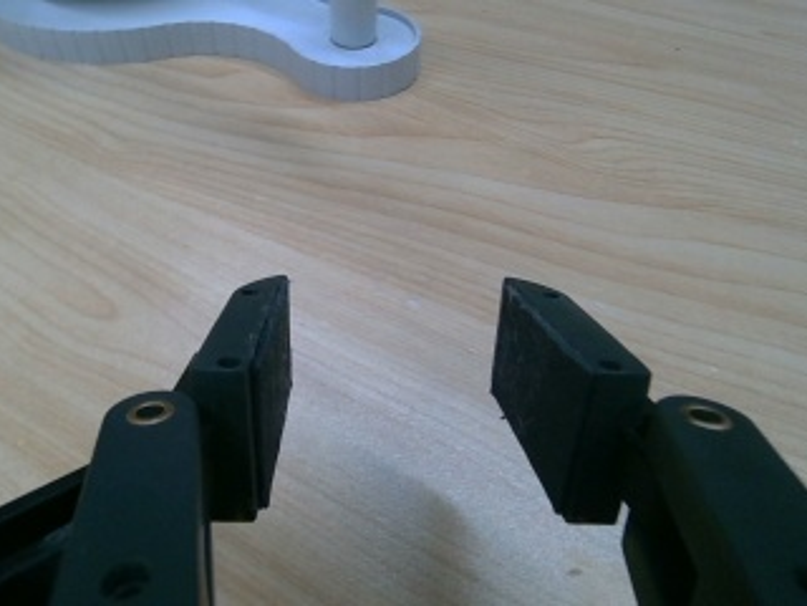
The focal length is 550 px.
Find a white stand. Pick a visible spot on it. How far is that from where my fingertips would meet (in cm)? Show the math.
Where the fingertips would meet: at (392, 344), depth: about 11.2 cm
White stand: at (341, 44), depth: about 22.9 cm
Ahead = object depth - fingertip depth = 22.9 - 11.2 = 11.7 cm
Right of the fingertips: about -1.2 cm
Down from the fingertips: about -11.7 cm
Distance = sqrt(ahead^2 + right^2 + down^2) = sqrt(11.7^2 + (-1.2)^2 + (-11.7)^2) = 16.6 cm
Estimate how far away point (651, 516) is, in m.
0.07
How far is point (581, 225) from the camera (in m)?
0.18
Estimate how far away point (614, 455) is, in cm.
7.6
